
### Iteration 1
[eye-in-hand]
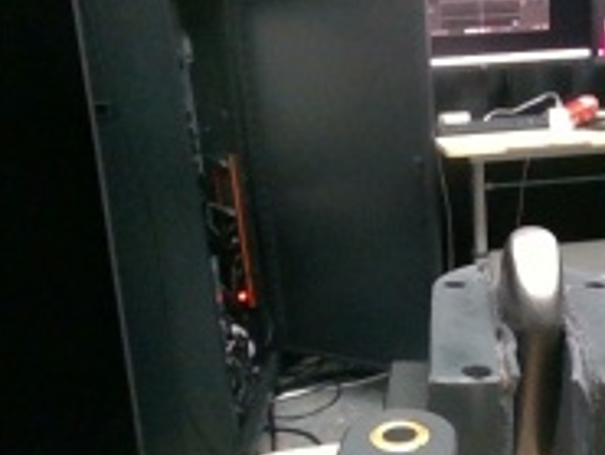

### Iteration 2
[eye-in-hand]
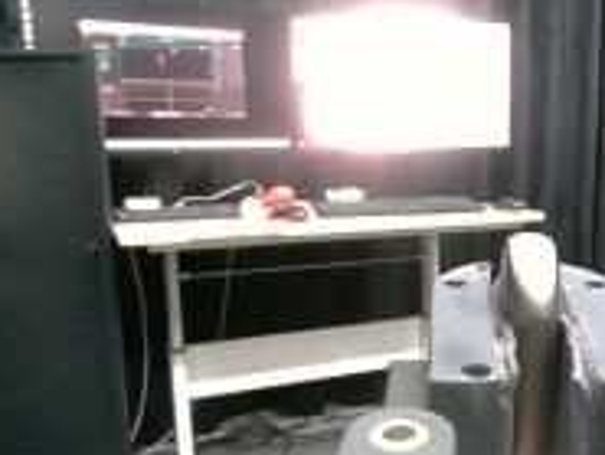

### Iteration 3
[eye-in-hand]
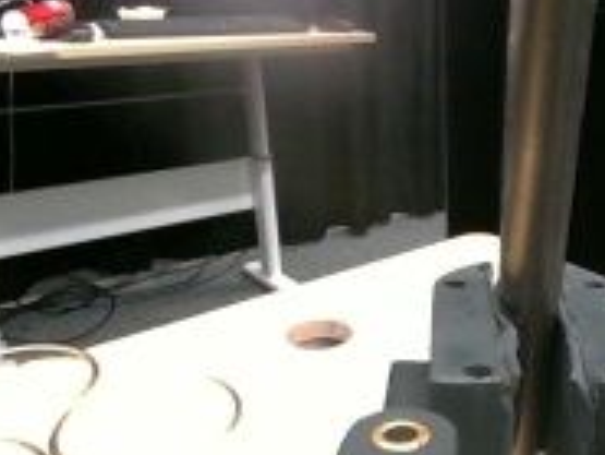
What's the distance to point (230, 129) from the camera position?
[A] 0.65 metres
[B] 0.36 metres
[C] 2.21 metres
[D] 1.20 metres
C
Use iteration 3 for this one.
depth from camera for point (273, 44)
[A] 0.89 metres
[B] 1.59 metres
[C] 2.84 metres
B
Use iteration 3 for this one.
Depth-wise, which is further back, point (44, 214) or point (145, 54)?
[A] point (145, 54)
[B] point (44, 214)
B
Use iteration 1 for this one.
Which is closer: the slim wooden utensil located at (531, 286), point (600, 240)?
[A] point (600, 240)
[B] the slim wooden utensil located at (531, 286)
B
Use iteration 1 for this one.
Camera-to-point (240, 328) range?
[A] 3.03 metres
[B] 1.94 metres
B
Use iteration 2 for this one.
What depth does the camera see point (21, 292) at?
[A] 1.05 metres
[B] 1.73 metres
B
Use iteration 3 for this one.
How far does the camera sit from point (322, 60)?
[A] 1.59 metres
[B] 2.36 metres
B
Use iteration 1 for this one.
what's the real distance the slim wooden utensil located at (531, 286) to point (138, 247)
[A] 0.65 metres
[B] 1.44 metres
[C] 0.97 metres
B
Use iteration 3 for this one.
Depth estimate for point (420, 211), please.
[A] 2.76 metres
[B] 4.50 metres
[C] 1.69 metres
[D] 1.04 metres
A
